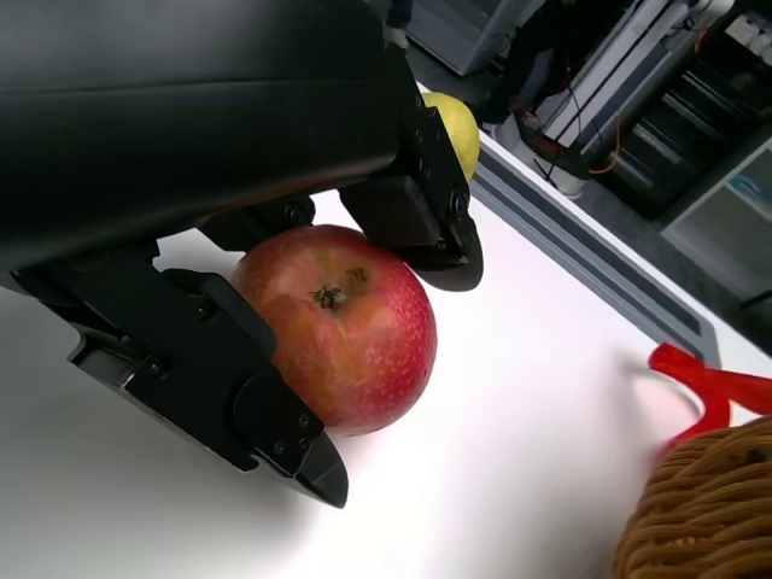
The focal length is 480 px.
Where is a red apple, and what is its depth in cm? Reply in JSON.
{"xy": [344, 321], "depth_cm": 12.6}
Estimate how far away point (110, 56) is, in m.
0.054
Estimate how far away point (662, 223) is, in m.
3.100
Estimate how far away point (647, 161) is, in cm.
305.9
